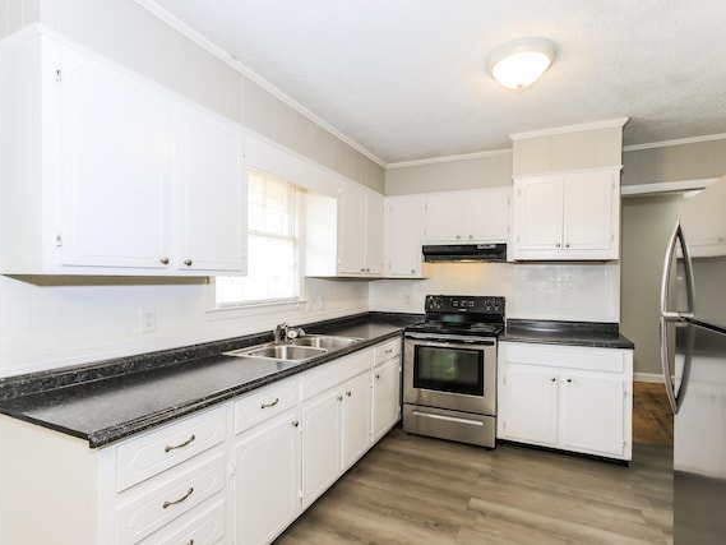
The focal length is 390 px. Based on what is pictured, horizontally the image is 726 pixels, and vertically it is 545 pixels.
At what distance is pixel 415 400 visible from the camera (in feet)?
11.1

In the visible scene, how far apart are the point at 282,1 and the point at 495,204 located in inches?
97.7

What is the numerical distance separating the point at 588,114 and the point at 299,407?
2.79 meters

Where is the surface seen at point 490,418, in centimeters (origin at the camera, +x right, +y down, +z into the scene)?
(105, 119, 312)

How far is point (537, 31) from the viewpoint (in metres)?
1.84

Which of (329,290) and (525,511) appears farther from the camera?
(329,290)

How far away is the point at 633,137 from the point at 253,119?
3.00 metres

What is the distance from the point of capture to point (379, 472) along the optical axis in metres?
2.76

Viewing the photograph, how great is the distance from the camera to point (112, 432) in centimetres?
120

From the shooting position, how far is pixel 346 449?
2.60 meters

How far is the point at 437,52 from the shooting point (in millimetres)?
2034

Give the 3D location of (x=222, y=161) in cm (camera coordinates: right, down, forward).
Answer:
(-72, -57, 203)

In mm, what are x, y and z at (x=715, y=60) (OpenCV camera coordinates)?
(1893, -1137, 2001)

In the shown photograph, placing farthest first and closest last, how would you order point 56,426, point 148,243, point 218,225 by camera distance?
point 218,225
point 148,243
point 56,426

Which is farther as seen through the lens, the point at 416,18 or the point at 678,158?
the point at 678,158

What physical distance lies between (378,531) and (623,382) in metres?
2.04

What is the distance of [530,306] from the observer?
3.61 m

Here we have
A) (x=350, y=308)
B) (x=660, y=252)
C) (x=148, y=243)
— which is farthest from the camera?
(x=660, y=252)

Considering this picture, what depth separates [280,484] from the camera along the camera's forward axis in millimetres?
1969

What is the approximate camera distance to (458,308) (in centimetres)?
382

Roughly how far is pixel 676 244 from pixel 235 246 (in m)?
2.15

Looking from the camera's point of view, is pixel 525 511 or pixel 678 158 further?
pixel 678 158

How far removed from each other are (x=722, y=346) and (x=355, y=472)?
2292 millimetres
